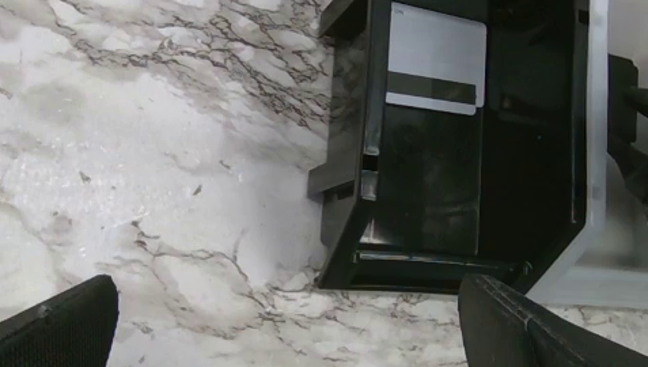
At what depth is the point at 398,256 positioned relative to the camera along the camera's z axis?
291 millimetres

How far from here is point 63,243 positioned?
0.282 m

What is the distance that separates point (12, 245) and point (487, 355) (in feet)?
0.774

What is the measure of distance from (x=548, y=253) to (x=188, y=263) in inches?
7.26

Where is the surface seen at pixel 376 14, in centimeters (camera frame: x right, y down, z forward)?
(2.3, -7.4, 26.5)

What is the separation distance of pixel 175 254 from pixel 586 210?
0.205 metres

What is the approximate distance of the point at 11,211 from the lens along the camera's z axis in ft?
0.908

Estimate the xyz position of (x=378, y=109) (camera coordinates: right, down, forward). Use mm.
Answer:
(23, -32, 258)

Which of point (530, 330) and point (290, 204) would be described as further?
point (290, 204)

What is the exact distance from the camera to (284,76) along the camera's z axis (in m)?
0.330

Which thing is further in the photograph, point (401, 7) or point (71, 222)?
point (401, 7)

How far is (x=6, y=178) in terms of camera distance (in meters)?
0.278

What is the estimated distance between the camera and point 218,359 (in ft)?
0.980

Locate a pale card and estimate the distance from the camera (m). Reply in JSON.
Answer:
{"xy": [434, 59], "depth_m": 0.357}

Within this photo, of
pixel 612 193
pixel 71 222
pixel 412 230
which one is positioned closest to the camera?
pixel 71 222

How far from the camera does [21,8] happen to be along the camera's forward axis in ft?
0.951

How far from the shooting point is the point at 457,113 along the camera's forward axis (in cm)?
36.0

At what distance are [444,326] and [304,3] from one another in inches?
8.01
